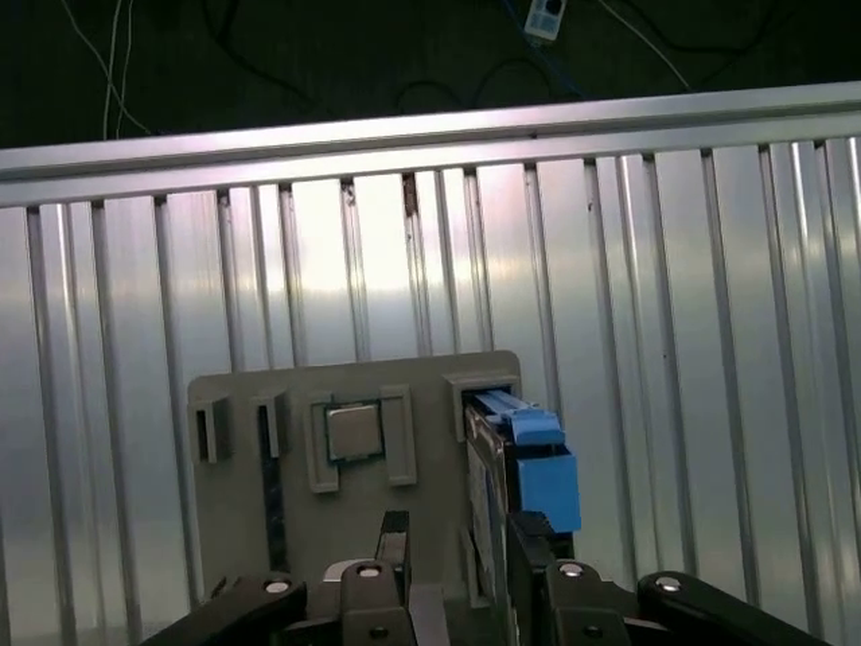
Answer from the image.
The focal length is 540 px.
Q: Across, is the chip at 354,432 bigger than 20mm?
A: Yes
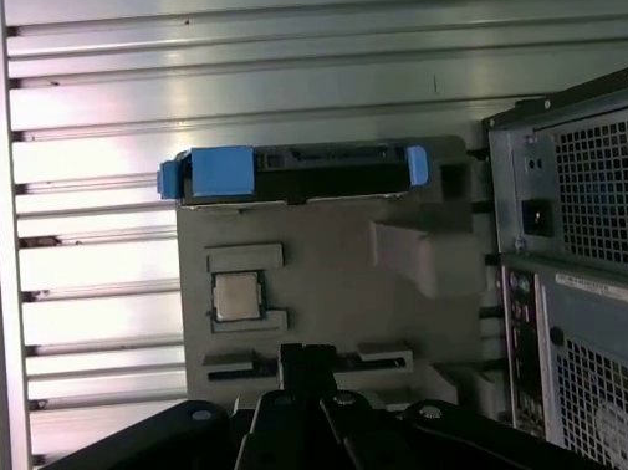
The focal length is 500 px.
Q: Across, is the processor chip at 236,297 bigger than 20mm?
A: Yes
